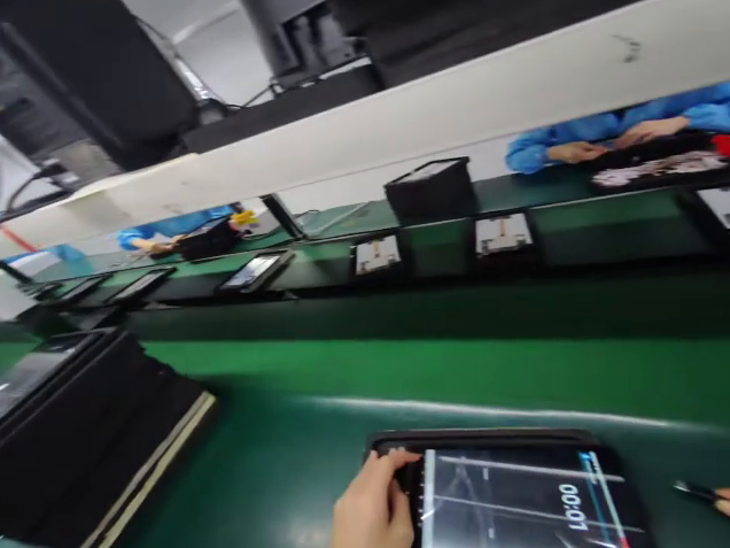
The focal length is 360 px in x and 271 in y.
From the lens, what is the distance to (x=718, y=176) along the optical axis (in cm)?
68.7

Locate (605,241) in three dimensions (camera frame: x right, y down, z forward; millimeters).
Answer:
(441, -79, 642)

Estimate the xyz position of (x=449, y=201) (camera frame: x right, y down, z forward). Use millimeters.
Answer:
(216, -248, 898)

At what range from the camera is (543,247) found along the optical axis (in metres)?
0.689

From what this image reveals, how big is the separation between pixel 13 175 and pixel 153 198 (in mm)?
521

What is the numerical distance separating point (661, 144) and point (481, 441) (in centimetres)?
105.3

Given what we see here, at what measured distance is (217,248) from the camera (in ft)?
4.790

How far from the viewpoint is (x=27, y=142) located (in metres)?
0.584

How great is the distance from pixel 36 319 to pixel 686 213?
3.822 ft

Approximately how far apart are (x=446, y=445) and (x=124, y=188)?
47.3 centimetres

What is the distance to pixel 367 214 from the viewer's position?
1211mm

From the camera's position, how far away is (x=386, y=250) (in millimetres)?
888

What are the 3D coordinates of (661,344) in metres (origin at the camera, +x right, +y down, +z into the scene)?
(0.356, 0.111, 0.432)

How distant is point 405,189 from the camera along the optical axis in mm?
966

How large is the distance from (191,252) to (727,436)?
5.069ft

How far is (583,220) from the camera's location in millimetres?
728

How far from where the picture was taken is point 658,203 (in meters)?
0.690
